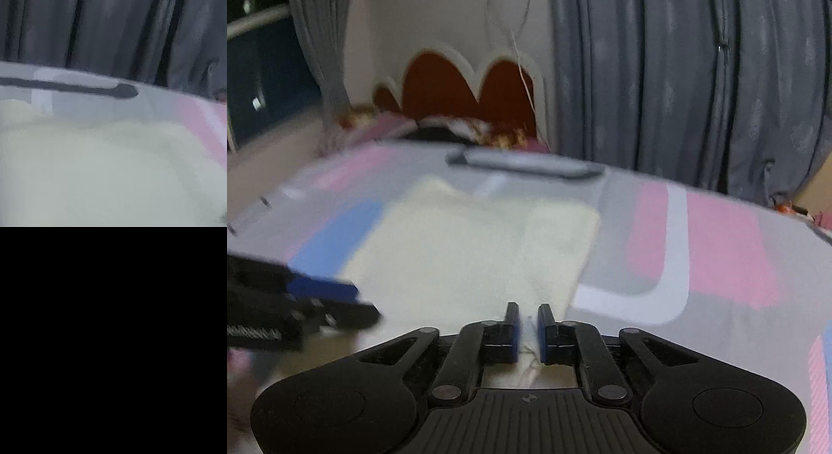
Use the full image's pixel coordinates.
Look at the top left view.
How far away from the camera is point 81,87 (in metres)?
0.39

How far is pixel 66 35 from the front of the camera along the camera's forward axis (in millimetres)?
1154

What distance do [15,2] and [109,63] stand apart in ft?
1.44

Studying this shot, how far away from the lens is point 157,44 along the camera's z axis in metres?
1.23

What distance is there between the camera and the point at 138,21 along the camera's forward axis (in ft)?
4.00

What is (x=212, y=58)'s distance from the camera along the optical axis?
122.0cm

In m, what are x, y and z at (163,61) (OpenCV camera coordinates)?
(0.196, -0.214, 1.261)

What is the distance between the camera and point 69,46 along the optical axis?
1195 millimetres

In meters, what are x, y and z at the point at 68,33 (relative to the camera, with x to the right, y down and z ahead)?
(-0.161, -0.303, 1.152)

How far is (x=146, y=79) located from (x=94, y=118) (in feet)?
3.24

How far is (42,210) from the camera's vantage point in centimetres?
17.4

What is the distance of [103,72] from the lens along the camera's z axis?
4.202 ft
